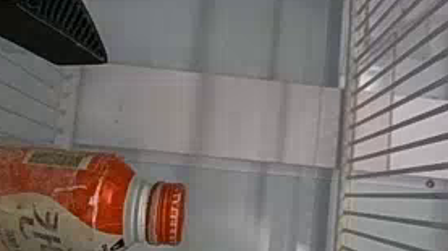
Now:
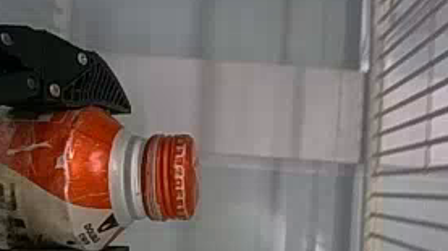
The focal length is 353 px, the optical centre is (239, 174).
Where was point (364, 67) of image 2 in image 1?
[342, 84]
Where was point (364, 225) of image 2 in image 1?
[338, 222]
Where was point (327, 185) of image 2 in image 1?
[307, 186]
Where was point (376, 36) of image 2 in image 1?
[351, 58]
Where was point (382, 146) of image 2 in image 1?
[355, 153]
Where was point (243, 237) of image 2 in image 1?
[232, 231]
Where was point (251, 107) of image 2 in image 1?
[242, 117]
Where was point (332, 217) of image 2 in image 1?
[311, 215]
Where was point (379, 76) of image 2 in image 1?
[353, 93]
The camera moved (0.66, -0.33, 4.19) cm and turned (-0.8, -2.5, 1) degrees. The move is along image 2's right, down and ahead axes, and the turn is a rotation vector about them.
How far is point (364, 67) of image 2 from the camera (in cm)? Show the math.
Match in image 1: (342, 84)
Lens distortion: small
Without the rotation = (342, 84) rotated by (0.8, 2.5, -1) degrees = (358, 75)
Parallax in y = 75 − 67 = 8 px, too small to triangulate
Estimated depth ≈ 33.1 cm
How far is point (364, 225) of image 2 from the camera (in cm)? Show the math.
Match in image 1: (338, 222)
Lens distortion: small
Without the rotation = (338, 222) rotated by (0.8, 2.5, -1) degrees = (355, 216)
Parallax in x = 355 − 364 = -9 px, too small to triangulate
Estimated depth ≈ 29.7 cm
